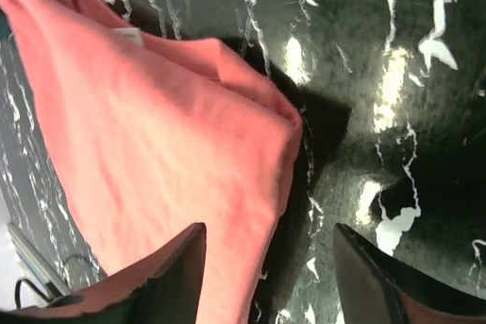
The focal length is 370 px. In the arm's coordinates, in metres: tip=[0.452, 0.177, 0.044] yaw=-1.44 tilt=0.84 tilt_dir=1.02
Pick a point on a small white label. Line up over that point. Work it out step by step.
Small white label: pixel (131, 33)
Spot straight below the gripper: (315, 202)
Gap right in the image ~ -0.121 m
Gap up in the image ~ 0.074 m
Image right, in the arm's axes = (cos(yaw), sin(yaw)) = (cos(-1.44), sin(-1.44)) = (0.130, -0.991)
Image up, in the arm's axes = (-sin(yaw), cos(yaw)) = (0.991, 0.130)
Move = gap right * image right + gap up * image up = -0.121 * (0.130, -0.991) + 0.074 * (0.991, 0.130) = (0.058, 0.130) m
New position = tip + move = (0.452, 0.177) + (0.058, 0.130) = (0.510, 0.307) m
Distance to move = sqrt(0.058**2 + 0.130**2) = 0.142 m
Lined up before the move (within 0.02 m)? 0.142 >= 0.02, so no
